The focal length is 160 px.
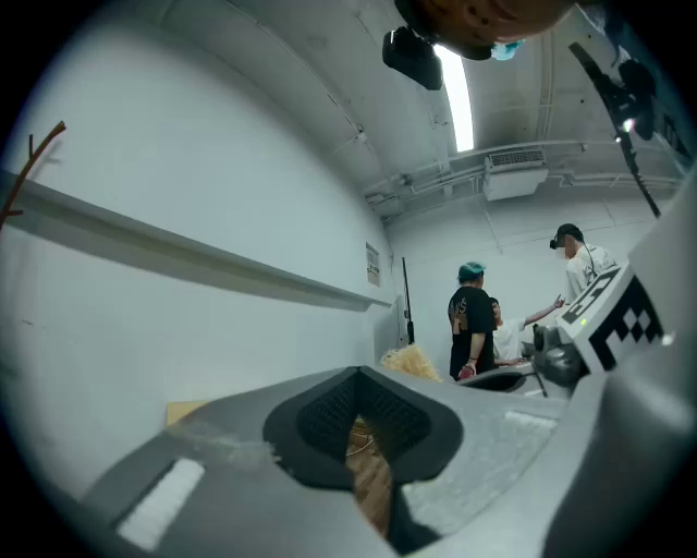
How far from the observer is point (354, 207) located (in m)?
2.019

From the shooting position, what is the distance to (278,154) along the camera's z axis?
104.9cm

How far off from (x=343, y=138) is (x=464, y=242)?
85.60 inches

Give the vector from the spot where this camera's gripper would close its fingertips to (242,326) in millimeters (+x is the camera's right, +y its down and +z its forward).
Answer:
(-642, 207, 731)

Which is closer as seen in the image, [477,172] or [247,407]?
[247,407]

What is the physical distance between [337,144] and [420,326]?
2.663 m

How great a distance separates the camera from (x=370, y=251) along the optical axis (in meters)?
2.145

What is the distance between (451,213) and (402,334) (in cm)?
209.6

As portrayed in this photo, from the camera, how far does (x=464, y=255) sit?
2130 millimetres

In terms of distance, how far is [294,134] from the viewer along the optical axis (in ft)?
4.066

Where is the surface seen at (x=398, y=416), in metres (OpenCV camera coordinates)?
(0.023, 0.066, 0.065)

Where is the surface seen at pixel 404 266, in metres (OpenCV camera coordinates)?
(0.473, -0.136, 1.412)

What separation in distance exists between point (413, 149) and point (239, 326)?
2.597 meters

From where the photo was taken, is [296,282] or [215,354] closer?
[215,354]

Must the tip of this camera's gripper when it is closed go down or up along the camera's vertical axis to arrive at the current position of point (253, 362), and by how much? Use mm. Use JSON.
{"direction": "down", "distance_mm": 427}

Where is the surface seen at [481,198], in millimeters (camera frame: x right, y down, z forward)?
(2113, -1344, 2082)

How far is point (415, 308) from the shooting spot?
2347 millimetres

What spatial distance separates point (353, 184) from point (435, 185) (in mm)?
1243

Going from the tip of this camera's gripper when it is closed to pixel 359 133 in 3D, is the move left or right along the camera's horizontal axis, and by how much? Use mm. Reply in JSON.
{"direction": "right", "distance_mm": 83}

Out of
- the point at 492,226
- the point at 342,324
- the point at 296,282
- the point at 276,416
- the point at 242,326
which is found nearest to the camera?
the point at 276,416

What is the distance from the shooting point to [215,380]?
0.634m

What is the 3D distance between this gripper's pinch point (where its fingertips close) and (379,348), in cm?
206.4

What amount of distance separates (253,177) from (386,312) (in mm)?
2148

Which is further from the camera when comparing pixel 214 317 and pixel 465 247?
pixel 465 247

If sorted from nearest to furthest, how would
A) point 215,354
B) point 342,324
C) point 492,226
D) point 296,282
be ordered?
point 215,354 → point 296,282 → point 342,324 → point 492,226

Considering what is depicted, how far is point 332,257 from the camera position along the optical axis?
4.724ft

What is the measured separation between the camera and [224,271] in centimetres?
80.5
